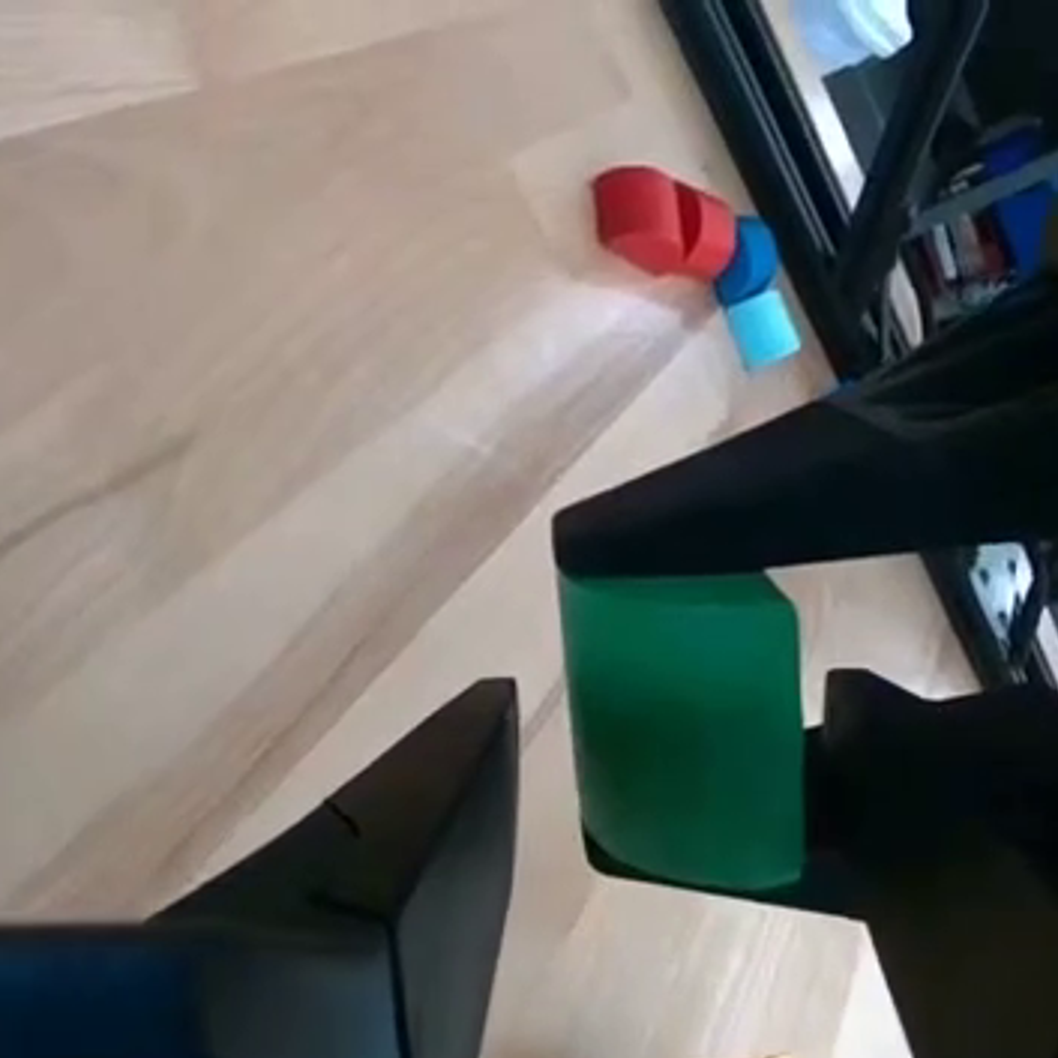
If you had to point to where the blue block near (x=750, y=271) isn't, would you point right or left of centre?
left

Would the centre of the photo get closer to the blue block near (x=750, y=271) if the blue block near (x=750, y=271) were nudged slightly leftward?
yes

Counting pixel rows from the top of the image, which of the blue block near (x=750, y=271) or the green block near (x=684, y=645) has the higher row index?
the green block

Suppose a radar at the camera lens pinged once. Would the echo off the green block near (x=684, y=645) arrive after the echo off the blue block near (x=750, y=271)?
no

